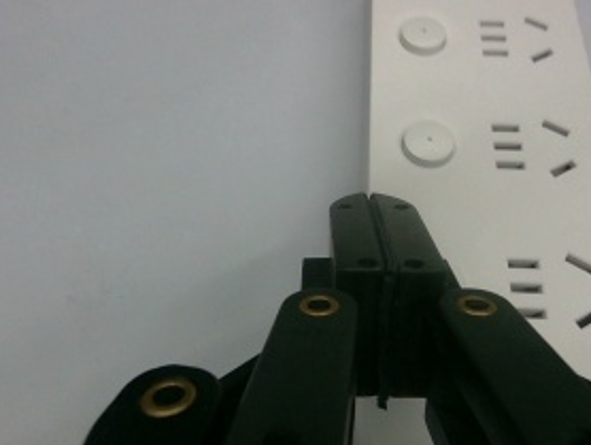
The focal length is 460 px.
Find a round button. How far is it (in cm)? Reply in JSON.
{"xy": [421, 35], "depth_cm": 15.1}
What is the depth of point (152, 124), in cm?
17.8
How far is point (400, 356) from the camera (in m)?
0.084
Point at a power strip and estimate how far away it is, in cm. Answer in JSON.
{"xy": [490, 152], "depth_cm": 13.3}
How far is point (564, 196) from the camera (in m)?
0.126
